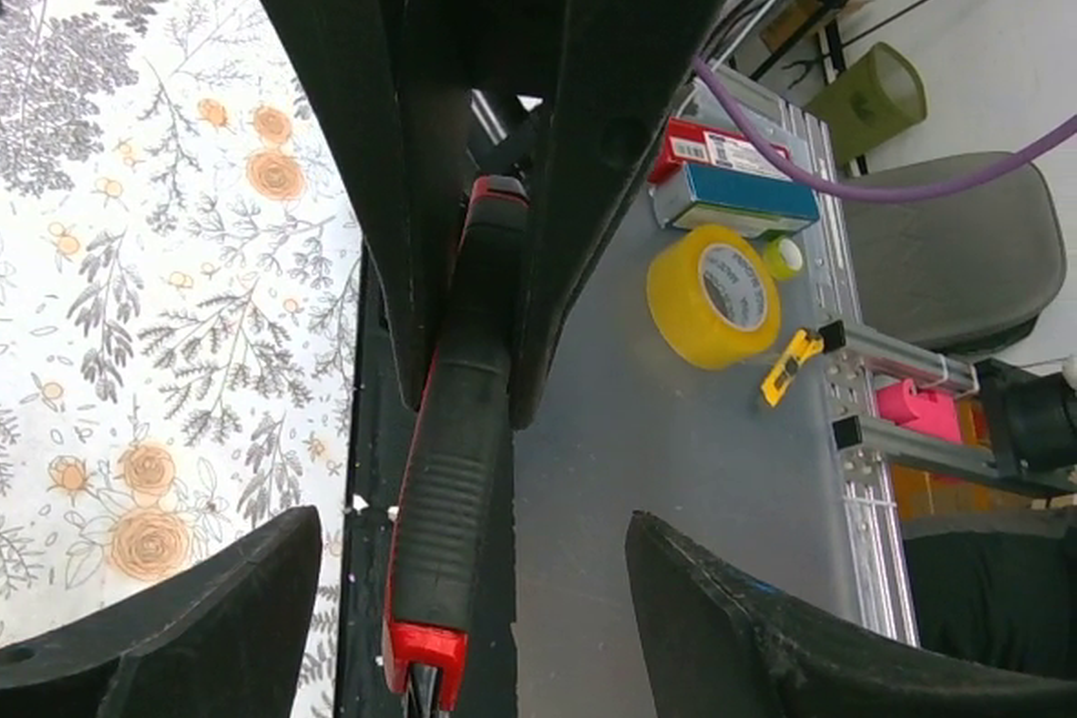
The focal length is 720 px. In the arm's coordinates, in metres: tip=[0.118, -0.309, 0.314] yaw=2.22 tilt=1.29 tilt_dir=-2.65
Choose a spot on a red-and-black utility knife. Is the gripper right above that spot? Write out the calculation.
Red-and-black utility knife: at (463, 420)
Going straight down, the gripper lands at: (218, 641)
Error right in the image ≈ -0.009 m (measured parallel to the ground, though from here the point appears right of the landing spot)
Error up in the image ≈ 0.018 m
Image right, in the arm's axes = (cos(yaw), sin(yaw)) = (cos(2.22), sin(2.22)) = (-0.605, 0.797)
Image up, in the arm's axes = (-sin(yaw), cos(yaw)) = (-0.797, -0.605)
Move = error right × image right + error up × image up = -0.009 × (-0.605, 0.797) + 0.018 × (-0.797, -0.605) = (-0.009, -0.018) m
New position = tip + move = (0.118, -0.309) + (-0.009, -0.018) = (0.109, -0.327) m
Length of the move = √((-0.009)² + (-0.018)²) = 0.02012 m
Lined up (within 0.02 m)? 0.02012 ≥ 0.02, so no
